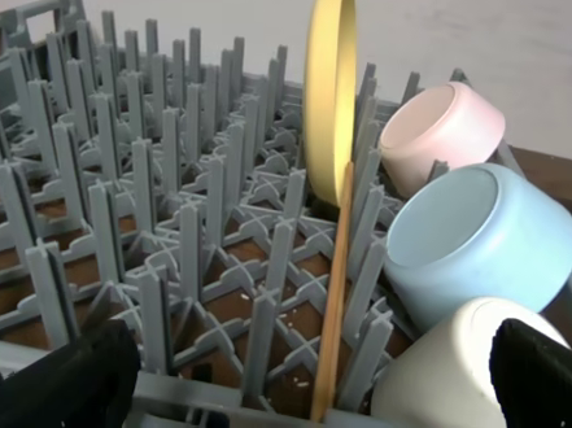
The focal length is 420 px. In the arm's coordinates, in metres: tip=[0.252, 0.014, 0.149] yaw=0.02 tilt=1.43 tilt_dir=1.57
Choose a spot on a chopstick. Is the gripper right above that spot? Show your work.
Chopstick: pixel (337, 311)
Where the gripper would land: below the image
Error right in the image ≈ 0.041 m
Error up in the image ≈ 0.121 m
Image right, in the arm's axes = (cos(yaw), sin(yaw)) = (cos(0.02), sin(0.02)) = (1.000, 0.020)
Image up, in the arm's axes = (-sin(yaw), cos(yaw)) = (-0.020, 1.000)
Move = error right · image right + error up · image up = 0.041 · (1.000, 0.020) + 0.121 · (-0.020, 1.000) = (0.039, 0.122) m
Goal = tip + move = (0.252, 0.014) + (0.039, 0.122) = (0.291, 0.136) m
Length of the move = √(0.039² + 0.122²) = 0.128 m
Lined up (within 0.02 m)? 0.128 ≥ 0.02, so no
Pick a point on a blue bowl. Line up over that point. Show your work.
Blue bowl: pixel (480, 240)
Where the gripper would land: below the image
Error right in the image ≈ 0.100 m
Error up in the image ≈ 0.110 m
Image right, in the arm's axes = (cos(yaw), sin(yaw)) = (cos(0.02), sin(0.02)) = (1.000, 0.020)
Image up, in the arm's axes = (-sin(yaw), cos(yaw)) = (-0.020, 1.000)
Move = error right · image right + error up · image up = 0.100 · (1.000, 0.020) + 0.110 · (-0.020, 1.000) = (0.098, 0.112) m
Goal = tip + move = (0.252, 0.014) + (0.098, 0.112) = (0.350, 0.126) m
Length of the move = √(0.098² + 0.112²) = 0.149 m
Lined up before the move (within 0.02 m)? 0.149 ≥ 0.02, so no
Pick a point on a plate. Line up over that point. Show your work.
Plate: pixel (331, 91)
Where the gripper would land: below the image
Error right in the image ≈ 0.016 m
Error up in the image ≈ 0.190 m
Image right, in the arm's axes = (cos(yaw), sin(yaw)) = (cos(0.02), sin(0.02)) = (1.000, 0.020)
Image up, in the arm's axes = (-sin(yaw), cos(yaw)) = (-0.020, 1.000)
Move = error right · image right + error up · image up = 0.016 · (1.000, 0.020) + 0.190 · (-0.020, 1.000) = (0.012, 0.190) m
Goal = tip + move = (0.252, 0.014) + (0.012, 0.190) = (0.264, 0.204) m
Length of the move = √(0.012² + 0.190²) = 0.190 m
Lined up before the move (within 0.02 m)? 0.190 ≥ 0.02, so no
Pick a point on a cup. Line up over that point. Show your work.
Cup: pixel (448, 376)
Where the gripper would land: below the image
Error right in the image ≈ 0.070 m
Error up in the image ≈ 0.041 m
Image right, in the arm's axes = (cos(yaw), sin(yaw)) = (cos(0.02), sin(0.02)) = (1.000, 0.020)
Image up, in the arm's axes = (-sin(yaw), cos(yaw)) = (-0.020, 1.000)
Move = error right · image right + error up · image up = 0.070 · (1.000, 0.020) + 0.041 · (-0.020, 1.000) = (0.069, 0.042) m
Goal = tip + move = (0.252, 0.014) + (0.069, 0.042) = (0.321, 0.056) m
Length of the move = √(0.069² + 0.042²) = 0.081 m
Lined up before the move (within 0.02 m)? 0.081 ≥ 0.02, so no
